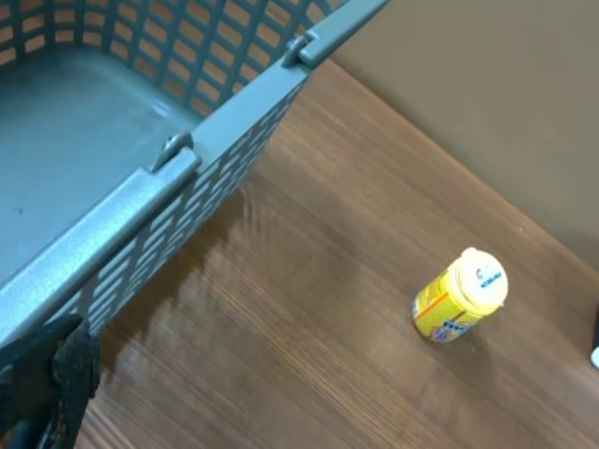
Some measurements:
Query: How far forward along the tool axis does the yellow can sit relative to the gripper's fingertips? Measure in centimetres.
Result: 29.8 cm
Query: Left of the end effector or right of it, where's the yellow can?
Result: Right
